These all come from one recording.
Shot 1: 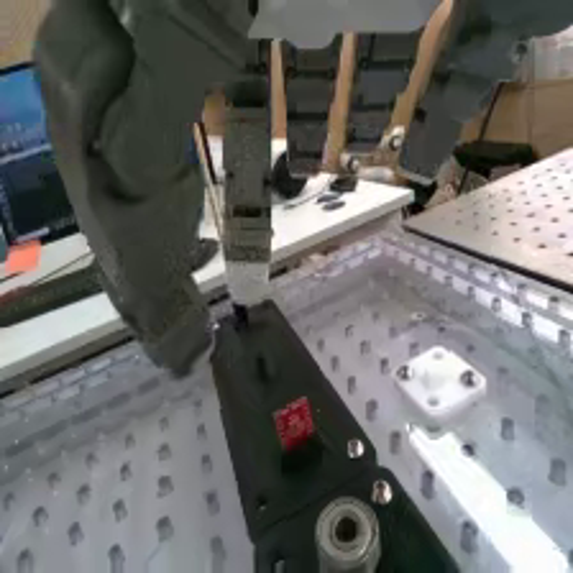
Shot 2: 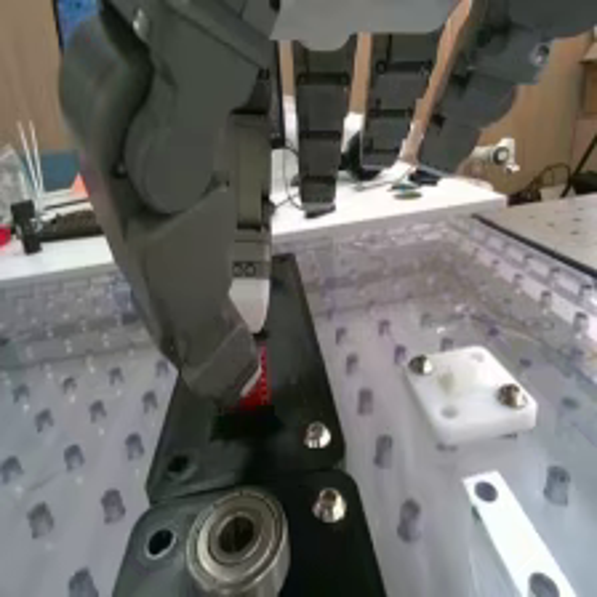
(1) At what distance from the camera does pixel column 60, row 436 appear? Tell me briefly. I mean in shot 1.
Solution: 26.2 cm from the camera.
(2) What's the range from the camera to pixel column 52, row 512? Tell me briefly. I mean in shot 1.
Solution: Pixel column 52, row 512 sits about 20.5 cm away.
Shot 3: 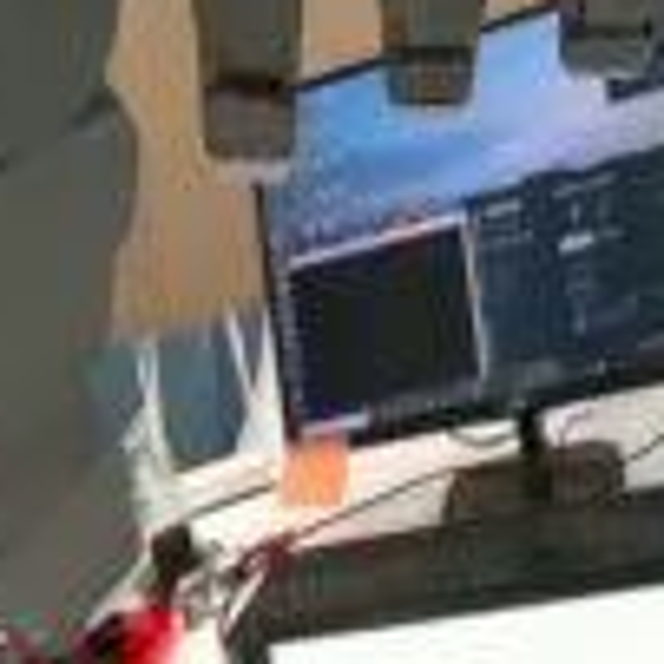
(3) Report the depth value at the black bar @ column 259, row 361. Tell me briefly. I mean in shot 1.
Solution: Around 25.6 cm.
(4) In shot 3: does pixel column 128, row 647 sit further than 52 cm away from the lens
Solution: Yes.
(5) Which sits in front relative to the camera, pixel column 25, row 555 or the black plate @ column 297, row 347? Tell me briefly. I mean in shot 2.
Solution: Pixel column 25, row 555 is the nearer one.
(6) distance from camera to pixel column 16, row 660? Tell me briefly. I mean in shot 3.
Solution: Estimated at 89.6 cm.
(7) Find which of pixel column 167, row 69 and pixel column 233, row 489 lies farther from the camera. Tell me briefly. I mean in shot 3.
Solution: Pixel column 167, row 69 is further away.
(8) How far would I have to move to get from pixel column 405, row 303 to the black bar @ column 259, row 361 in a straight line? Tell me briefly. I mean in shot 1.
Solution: Best guess: 12.7 cm.
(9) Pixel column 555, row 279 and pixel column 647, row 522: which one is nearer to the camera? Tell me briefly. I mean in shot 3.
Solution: It's pixel column 647, row 522.
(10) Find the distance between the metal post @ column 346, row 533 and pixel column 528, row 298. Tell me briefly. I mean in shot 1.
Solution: Around 20.3 cm.
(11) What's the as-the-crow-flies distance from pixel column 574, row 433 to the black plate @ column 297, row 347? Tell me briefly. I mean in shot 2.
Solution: Straight line: 11.3 cm.
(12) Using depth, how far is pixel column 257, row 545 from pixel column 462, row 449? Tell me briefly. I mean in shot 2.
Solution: The distance is about 8.2 cm.
